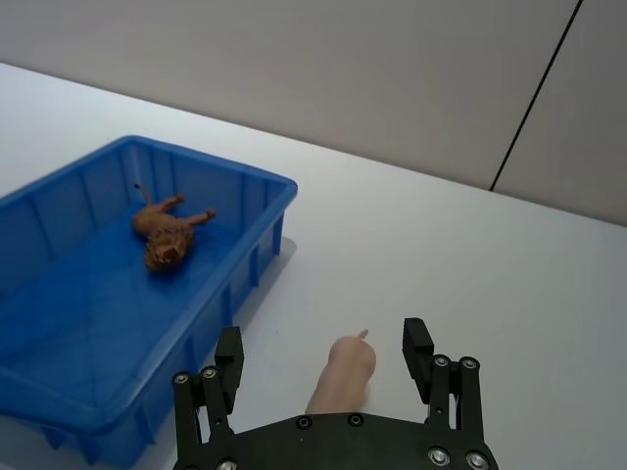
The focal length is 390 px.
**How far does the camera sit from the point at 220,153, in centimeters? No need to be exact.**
51

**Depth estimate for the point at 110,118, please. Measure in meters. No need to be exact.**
0.55

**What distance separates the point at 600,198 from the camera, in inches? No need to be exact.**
20

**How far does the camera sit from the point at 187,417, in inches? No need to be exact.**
5

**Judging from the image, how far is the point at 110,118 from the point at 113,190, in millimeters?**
254

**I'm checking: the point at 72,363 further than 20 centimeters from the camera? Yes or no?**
Yes.

